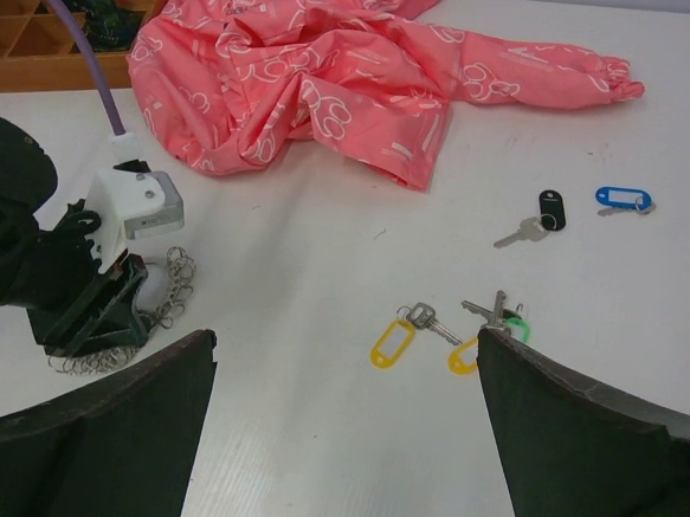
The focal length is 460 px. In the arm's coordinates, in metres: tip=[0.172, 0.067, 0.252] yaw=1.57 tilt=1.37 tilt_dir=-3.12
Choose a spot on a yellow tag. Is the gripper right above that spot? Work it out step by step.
Yellow tag: at (397, 337)
Spot straight below the gripper: (383, 446)
Error right in the picture ≈ 0.015 m
Error up in the picture ≈ 0.091 m
Picture right, in the arm's axes = (cos(yaw), sin(yaw)) = (cos(1.57), sin(1.57)) = (0.001, 1.000)
Picture up, in the arm's axes = (-sin(yaw), cos(yaw)) = (-1.000, 0.001)
Move = error right × picture right + error up × picture up = 0.015 × (0.001, 1.000) + 0.091 × (-1.000, 0.001) = (-0.091, 0.015) m
Goal = tip + move = (0.172, 0.067) + (-0.091, 0.015) = (0.081, 0.082) m
Distance to move = √((-0.091)² + 0.015²) = 0.092 m
Lined up (within 0.02 m)? 0.092 ≥ 0.02, so no
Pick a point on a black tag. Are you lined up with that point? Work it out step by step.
Black tag: at (549, 200)
Spot straight below the gripper: (383, 446)
Error right in the picture ≈ 0.171 m
Error up in the picture ≈ 0.225 m
Picture right, in the arm's axes = (cos(yaw), sin(yaw)) = (cos(1.57), sin(1.57)) = (0.001, 1.000)
Picture up, in the arm's axes = (-sin(yaw), cos(yaw)) = (-1.000, 0.001)
Move = error right × picture right + error up × picture up = 0.171 × (0.001, 1.000) + 0.225 × (-1.000, 0.001) = (-0.225, 0.171) m
Goal = tip + move = (0.172, 0.067) + (-0.225, 0.171) = (-0.053, 0.238) m
Distance to move = √((-0.225)² + 0.171²) = 0.283 m
Lined up (within 0.02 m)? 0.283 ≥ 0.02, so no
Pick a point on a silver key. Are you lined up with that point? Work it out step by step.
Silver key: at (531, 231)
Spot straight below the gripper: (383, 446)
Error right in the picture ≈ 0.148 m
Error up in the picture ≈ 0.192 m
Picture right, in the arm's axes = (cos(yaw), sin(yaw)) = (cos(1.57), sin(1.57)) = (0.001, 1.000)
Picture up, in the arm's axes = (-sin(yaw), cos(yaw)) = (-1.000, 0.001)
Move = error right × picture right + error up × picture up = 0.148 × (0.001, 1.000) + 0.192 × (-1.000, 0.001) = (-0.192, 0.148) m
Goal = tip + move = (0.172, 0.067) + (-0.192, 0.148) = (-0.020, 0.215) m
Distance to move = √((-0.192)² + 0.148²) = 0.242 m
Lined up (within 0.02 m)? 0.242 ≥ 0.02, so no
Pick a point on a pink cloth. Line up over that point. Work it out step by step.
Pink cloth: at (237, 77)
Spot straight below the gripper: (383, 446)
Error right in the picture ≈ -0.136 m
Error up in the picture ≈ 0.361 m
Picture right, in the arm's axes = (cos(yaw), sin(yaw)) = (cos(1.57), sin(1.57)) = (0.001, 1.000)
Picture up, in the arm's axes = (-sin(yaw), cos(yaw)) = (-1.000, 0.001)
Move = error right × picture right + error up × picture up = -0.136 × (0.001, 1.000) + 0.361 × (-1.000, 0.001) = (-0.361, -0.136) m
Goal = tip + move = (0.172, 0.067) + (-0.361, -0.136) = (-0.189, -0.069) m
Distance to move = √((-0.361)² + (-0.136)²) = 0.386 m
Already lined up (within 0.02 m)? 0.386 ≥ 0.02, so no
